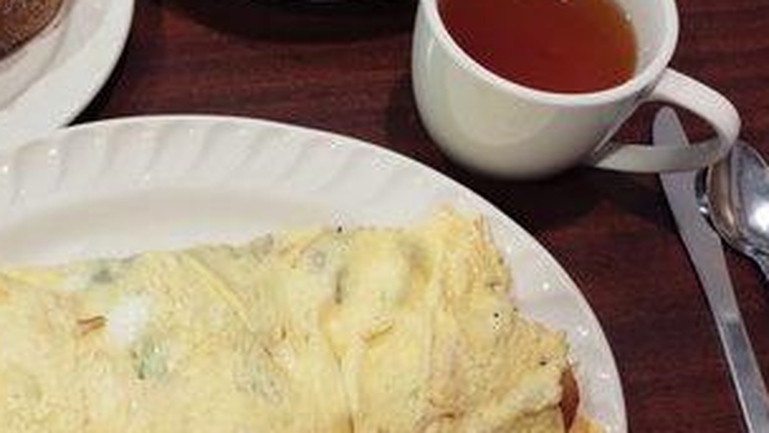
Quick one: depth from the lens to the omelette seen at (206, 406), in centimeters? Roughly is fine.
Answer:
38 centimeters.
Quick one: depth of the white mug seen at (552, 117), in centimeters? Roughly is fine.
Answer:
44 centimeters.
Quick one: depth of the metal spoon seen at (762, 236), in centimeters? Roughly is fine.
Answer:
48 centimeters.
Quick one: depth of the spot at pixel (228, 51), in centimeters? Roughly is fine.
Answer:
54 centimeters.
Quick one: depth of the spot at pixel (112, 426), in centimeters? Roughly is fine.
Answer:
38 centimeters.
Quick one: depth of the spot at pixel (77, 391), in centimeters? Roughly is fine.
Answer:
38 centimeters.
